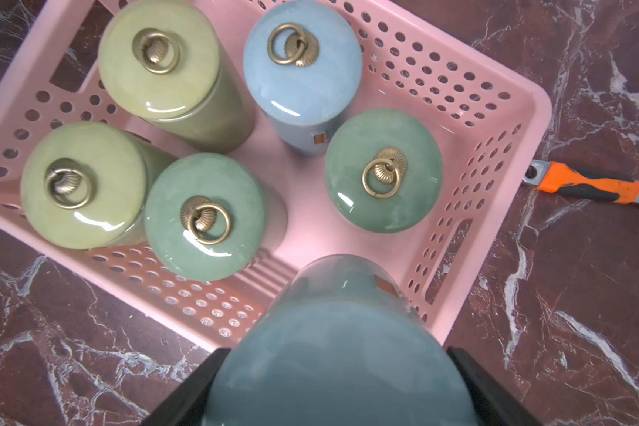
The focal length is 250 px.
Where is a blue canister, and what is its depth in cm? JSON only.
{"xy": [302, 50], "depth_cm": 15.3}
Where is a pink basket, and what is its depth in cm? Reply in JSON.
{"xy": [482, 108], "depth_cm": 20.8}
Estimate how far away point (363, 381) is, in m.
0.066
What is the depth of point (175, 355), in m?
0.246
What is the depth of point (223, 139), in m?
0.224
